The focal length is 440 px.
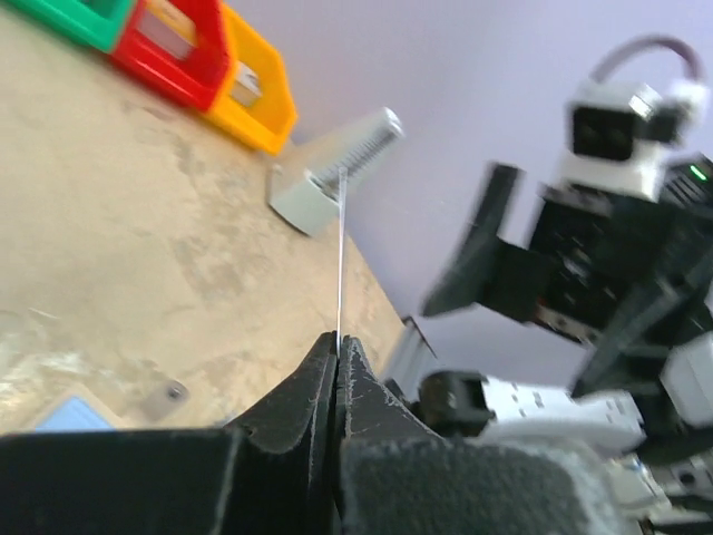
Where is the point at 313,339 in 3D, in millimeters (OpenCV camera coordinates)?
(-64, 87, 555)

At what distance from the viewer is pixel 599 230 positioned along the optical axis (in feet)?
0.916

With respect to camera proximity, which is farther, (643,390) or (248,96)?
(248,96)

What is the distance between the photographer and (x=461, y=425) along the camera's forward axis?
47.7 centimetres

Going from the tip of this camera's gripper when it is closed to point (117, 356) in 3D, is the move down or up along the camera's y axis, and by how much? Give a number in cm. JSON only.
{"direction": "down", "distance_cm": 4.1}

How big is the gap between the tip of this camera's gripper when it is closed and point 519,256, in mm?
193

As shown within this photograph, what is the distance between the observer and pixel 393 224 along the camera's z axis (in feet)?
2.537

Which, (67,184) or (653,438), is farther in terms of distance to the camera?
(653,438)

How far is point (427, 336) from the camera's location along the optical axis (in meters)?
0.839

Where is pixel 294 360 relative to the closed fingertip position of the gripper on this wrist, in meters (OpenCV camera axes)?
(-0.072, 0.080, 0.358)

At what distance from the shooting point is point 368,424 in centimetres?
7.5

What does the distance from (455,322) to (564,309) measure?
528mm

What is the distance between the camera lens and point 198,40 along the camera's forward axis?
57.8 cm

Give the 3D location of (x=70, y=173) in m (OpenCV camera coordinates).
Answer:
(-0.253, -0.085, 0.371)

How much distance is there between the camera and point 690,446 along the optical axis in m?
0.488

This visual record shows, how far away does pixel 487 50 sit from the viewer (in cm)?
64.0

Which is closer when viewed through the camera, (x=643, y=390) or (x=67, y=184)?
(x=643, y=390)

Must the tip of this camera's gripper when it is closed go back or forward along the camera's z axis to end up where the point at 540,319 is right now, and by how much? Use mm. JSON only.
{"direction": "forward", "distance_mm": 146}

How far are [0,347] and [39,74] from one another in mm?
262

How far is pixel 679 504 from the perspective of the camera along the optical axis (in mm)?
1274

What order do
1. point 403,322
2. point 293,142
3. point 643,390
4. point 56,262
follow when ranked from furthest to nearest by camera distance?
point 403,322 > point 293,142 > point 56,262 > point 643,390

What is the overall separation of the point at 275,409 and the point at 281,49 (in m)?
0.770

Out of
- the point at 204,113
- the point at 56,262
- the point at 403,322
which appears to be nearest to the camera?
the point at 56,262

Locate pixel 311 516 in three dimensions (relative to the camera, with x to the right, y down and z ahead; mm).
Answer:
(-7, 34, 61)

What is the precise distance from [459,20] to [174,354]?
0.599 meters

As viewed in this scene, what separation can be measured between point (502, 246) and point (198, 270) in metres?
0.303

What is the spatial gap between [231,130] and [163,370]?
353mm
